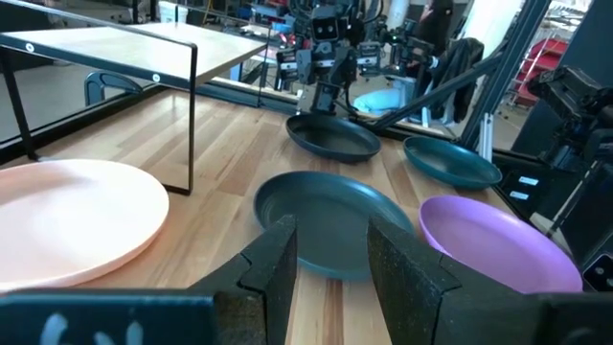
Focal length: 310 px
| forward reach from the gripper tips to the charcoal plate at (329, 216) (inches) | 10.7 |
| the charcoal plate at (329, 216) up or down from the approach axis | down |
